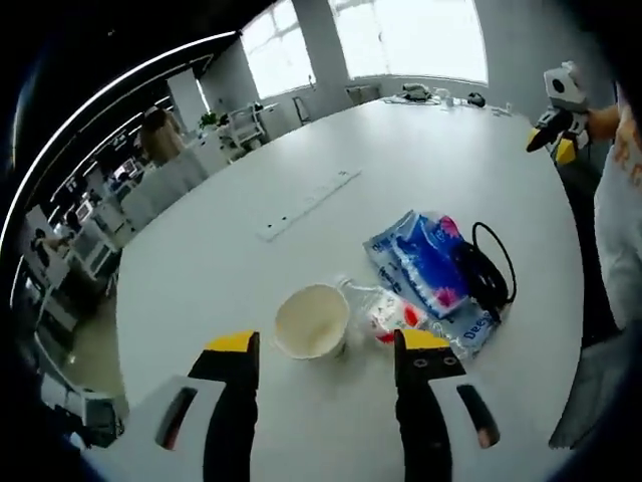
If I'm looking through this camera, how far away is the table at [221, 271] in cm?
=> 35.6
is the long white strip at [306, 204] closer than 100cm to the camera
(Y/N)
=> Y
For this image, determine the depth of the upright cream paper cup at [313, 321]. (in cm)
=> 20.1
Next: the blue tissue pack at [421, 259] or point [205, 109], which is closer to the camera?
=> blue tissue pack at [421, 259]
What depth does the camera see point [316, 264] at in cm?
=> 32.4
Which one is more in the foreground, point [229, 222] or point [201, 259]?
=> point [201, 259]
